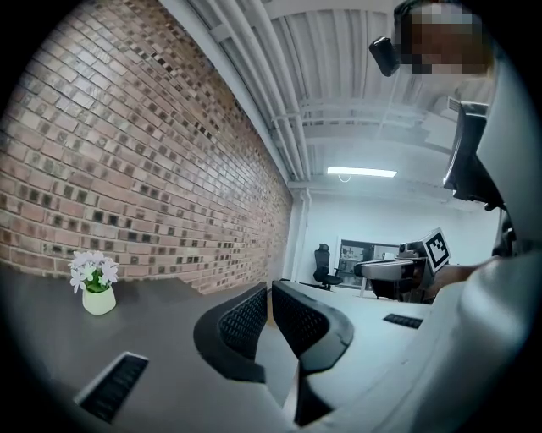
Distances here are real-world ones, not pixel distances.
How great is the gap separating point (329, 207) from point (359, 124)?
202.1 centimetres

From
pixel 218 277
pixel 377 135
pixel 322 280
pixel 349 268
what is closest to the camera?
pixel 218 277

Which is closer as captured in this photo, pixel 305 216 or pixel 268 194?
pixel 268 194

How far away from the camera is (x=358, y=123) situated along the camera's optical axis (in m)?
1.452

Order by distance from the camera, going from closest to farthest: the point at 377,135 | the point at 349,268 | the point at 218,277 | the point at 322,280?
the point at 218,277 < the point at 377,135 < the point at 322,280 < the point at 349,268

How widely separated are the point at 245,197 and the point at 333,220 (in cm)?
248.8

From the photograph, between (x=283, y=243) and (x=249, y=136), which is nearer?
(x=249, y=136)

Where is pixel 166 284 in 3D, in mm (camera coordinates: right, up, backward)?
(-582, -383, -544)

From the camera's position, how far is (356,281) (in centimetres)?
263.2

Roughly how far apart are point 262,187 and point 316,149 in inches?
57.84

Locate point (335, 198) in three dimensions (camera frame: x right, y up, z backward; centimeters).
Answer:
(168.3, 46.5, -308.9)

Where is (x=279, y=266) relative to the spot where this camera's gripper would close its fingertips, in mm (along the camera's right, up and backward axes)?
(184, -1137, -2761)

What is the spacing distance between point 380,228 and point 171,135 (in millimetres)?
3963

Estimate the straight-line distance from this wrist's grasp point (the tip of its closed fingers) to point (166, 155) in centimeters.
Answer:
84.9

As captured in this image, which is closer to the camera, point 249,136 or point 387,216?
point 249,136

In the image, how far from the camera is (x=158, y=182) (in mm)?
552

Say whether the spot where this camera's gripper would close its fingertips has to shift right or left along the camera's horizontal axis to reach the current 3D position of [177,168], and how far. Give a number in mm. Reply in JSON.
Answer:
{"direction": "left", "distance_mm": 570}

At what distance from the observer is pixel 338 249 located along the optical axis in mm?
2856

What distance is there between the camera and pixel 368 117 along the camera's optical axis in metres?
1.065

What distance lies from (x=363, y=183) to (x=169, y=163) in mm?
3181

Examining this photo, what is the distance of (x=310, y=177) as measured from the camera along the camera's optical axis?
268.4cm

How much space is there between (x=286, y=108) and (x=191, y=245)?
173.1cm

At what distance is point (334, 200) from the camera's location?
3.084 metres

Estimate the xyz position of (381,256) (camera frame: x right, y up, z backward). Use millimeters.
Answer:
(2760, -1014, -2525)

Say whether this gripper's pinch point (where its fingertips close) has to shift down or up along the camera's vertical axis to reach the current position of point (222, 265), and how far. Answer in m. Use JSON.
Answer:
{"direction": "down", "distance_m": 0.406}

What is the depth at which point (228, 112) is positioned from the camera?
0.938 metres

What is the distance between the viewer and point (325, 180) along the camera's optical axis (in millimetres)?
2664
